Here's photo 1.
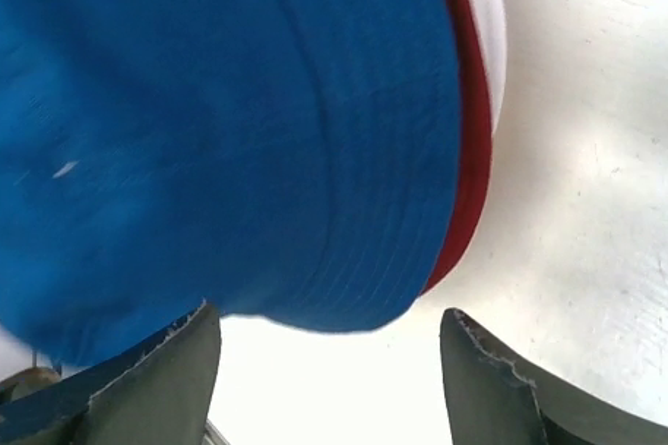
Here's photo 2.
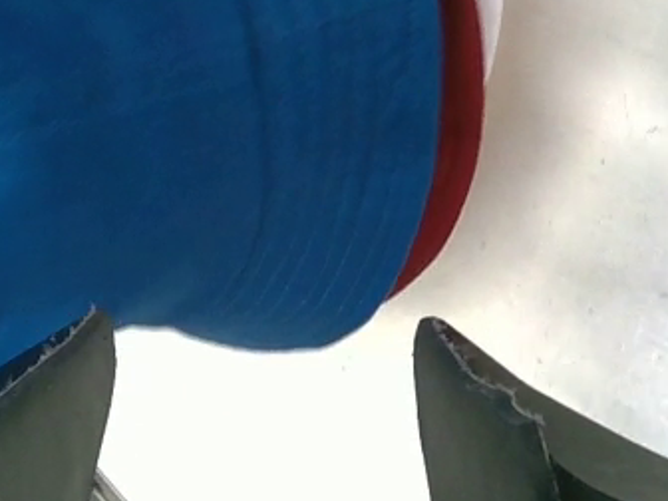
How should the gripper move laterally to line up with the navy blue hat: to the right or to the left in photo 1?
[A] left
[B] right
A
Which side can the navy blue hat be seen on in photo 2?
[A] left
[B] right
A
